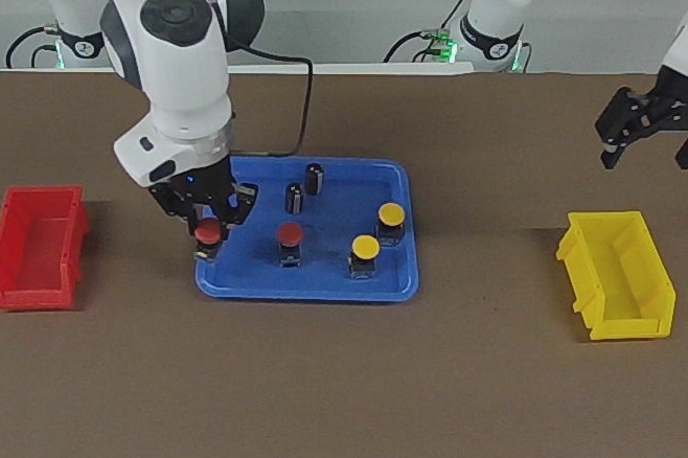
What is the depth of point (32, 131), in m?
1.141
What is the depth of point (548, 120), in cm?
117.6
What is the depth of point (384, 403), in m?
0.877
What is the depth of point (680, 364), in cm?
91.7
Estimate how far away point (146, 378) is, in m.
0.890
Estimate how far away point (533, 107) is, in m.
1.200
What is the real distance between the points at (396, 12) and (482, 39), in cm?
66.9
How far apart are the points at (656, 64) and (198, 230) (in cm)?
54.7
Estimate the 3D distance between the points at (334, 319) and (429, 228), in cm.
22.9
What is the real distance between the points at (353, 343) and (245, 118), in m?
0.467
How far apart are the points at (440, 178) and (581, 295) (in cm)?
29.3
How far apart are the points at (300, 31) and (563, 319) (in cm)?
127.9
